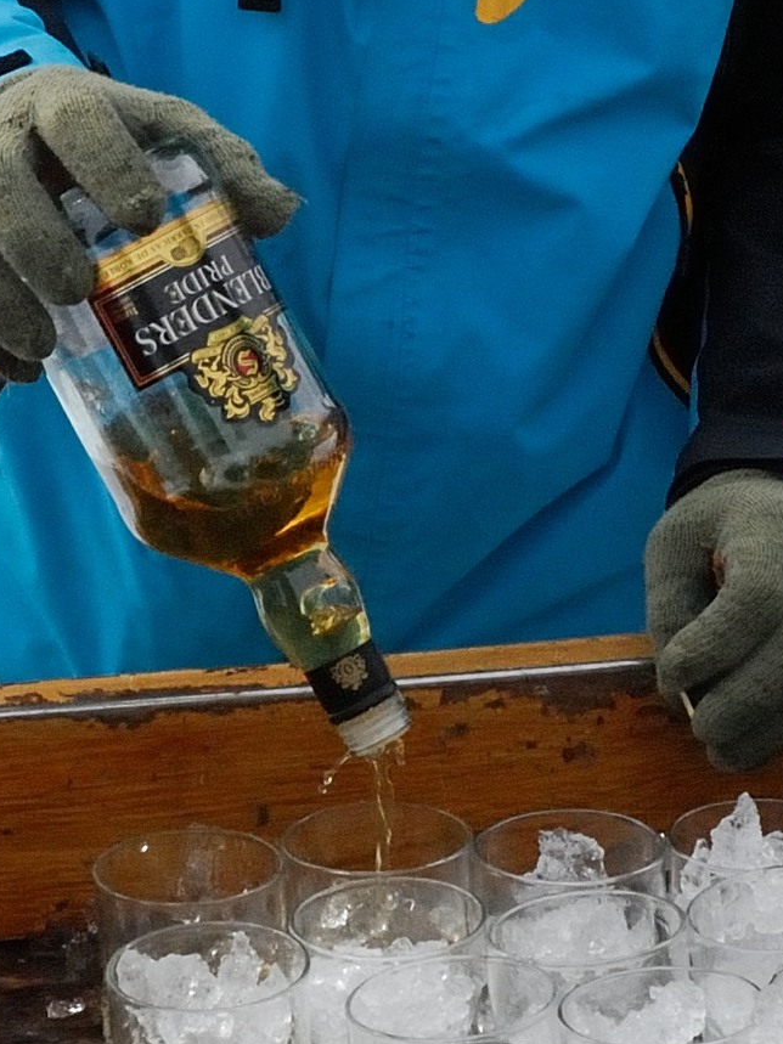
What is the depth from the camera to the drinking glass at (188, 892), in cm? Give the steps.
Edges: (95, 907), (283, 862)
Actual size across the line of sight ≈ 10.8 cm
Size in the image = √((283 − 95)² + (907 − 862)²) = 193 px
Focal length ≈ 2980 px
Distance from the camera = focal length × actual size / size in the image = 2980 × 10.8 / 193 = 166.8 cm
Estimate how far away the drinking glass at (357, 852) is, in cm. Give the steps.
Edges: (284, 870), (472, 835)
Actual size across the line of sight ≈ 11.0 cm
Size in the image = √((472 − 284)² + (870 − 835)²) = 191 px
Distance from the camera = focal length × actual size / size in the image = 2980 × 11.0 / 191 = 171.6 cm
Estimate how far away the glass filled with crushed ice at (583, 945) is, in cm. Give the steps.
Edges: (487, 945), (683, 919)
Actual size across the line of sight ≈ 10.8 cm
Size in the image = √((683 − 487)² + (945 − 919)²) = 198 px
Distance from the camera = focal length × actual size / size in the image = 2980 × 10.8 / 198 = 162.5 cm
